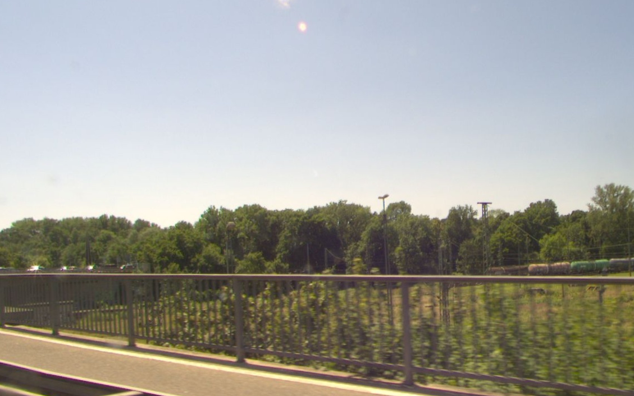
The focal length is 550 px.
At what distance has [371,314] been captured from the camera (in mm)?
5420

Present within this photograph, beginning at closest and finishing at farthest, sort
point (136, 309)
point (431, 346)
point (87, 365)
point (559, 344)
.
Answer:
point (559, 344)
point (431, 346)
point (87, 365)
point (136, 309)

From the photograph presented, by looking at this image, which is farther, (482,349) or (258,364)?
(258,364)

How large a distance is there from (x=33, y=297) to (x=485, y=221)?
5786cm

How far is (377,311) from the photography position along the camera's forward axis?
248 inches

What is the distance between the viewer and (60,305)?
9617 millimetres

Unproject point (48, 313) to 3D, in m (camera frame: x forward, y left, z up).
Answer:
(10.01, 4.54, -1.93)

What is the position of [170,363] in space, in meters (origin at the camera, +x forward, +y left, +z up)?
(6.77, 1.73, -1.93)

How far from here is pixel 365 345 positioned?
5.87 metres

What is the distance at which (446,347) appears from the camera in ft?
18.0

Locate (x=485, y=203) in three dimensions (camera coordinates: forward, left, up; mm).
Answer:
(63034, -19867, -595)

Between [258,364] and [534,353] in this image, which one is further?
[258,364]

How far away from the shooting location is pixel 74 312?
9.29m

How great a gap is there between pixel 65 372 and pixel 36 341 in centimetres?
272

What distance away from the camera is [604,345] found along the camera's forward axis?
435cm

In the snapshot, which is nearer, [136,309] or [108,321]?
[136,309]

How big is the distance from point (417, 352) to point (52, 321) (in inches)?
269

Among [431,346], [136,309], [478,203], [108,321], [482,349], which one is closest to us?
[482,349]

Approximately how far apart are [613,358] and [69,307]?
8139 millimetres

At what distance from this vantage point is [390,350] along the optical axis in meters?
5.89

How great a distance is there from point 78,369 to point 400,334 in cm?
383

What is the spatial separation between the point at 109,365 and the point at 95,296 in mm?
2141

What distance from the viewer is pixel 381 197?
115 feet
